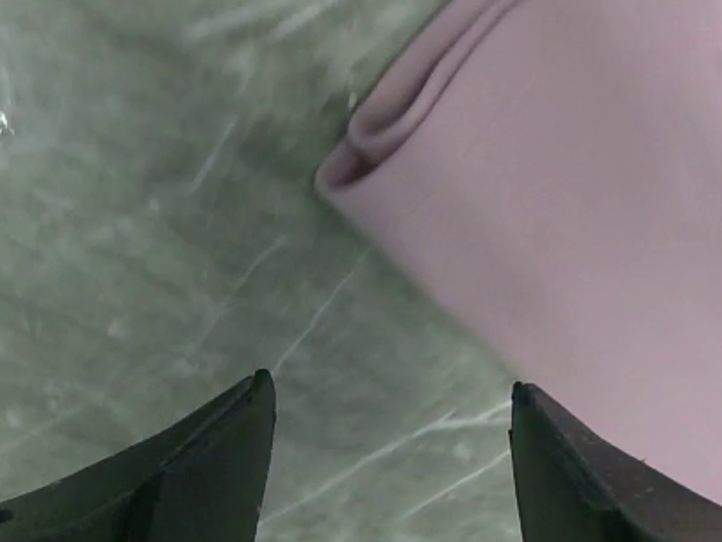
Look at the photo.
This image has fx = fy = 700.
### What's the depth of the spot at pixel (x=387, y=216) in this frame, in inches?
7 inches

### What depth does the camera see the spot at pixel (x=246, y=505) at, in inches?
5 inches

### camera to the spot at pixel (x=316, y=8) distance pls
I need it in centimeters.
16 centimeters

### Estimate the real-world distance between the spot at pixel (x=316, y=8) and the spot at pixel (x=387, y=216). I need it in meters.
0.05 meters

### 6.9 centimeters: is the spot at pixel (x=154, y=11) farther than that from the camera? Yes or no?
yes

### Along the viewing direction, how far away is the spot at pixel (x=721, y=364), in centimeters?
25 centimeters

